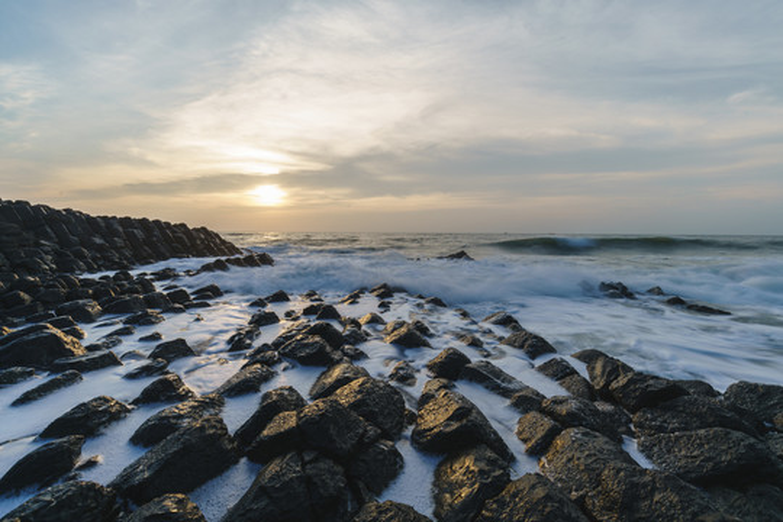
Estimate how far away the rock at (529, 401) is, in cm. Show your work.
Endpoints: (513, 392), (539, 410)
Actual span ~ 26.9 cm
Span in the image = sqrt((539 - 513)**2 + (410 - 392)**2) = 32 px
Focal length ~ 330 px
Distance = focal length * actual span / span in the image = 330 * 26.9 / 32 = 277.4 cm
